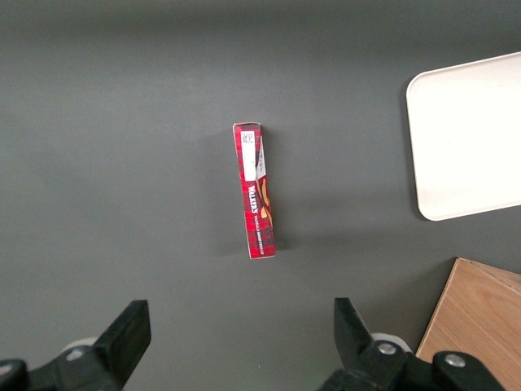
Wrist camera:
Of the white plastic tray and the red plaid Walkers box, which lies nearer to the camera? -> The red plaid Walkers box.
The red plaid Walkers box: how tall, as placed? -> 0.109 m.
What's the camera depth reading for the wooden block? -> 0.520 m.
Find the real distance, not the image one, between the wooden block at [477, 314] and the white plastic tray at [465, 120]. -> 0.331 m.
